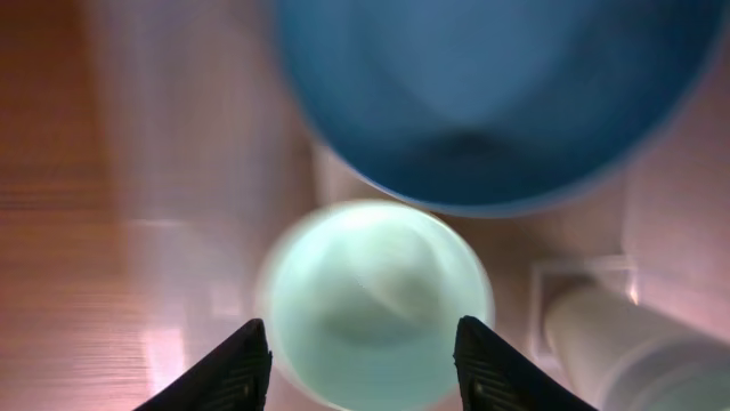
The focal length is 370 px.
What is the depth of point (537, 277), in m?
0.259
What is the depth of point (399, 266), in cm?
26.4
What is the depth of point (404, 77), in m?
0.220
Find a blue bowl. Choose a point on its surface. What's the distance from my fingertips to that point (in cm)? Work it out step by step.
Where the fingertips would meet: pixel (362, 337), depth ≈ 9.5 cm
Blue bowl: pixel (480, 101), depth ≈ 21.8 cm
Forward = object depth − fingertip depth = 21.8 − 9.5 = 12.3 cm
Right of the fingertips ≈ 6.8 cm
Down from the fingertips ≈ -9.6 cm
Total distance = √(forward² + right² + down²) = √(12.3² + 6.8² + (-9.6)²) = 17.0 cm
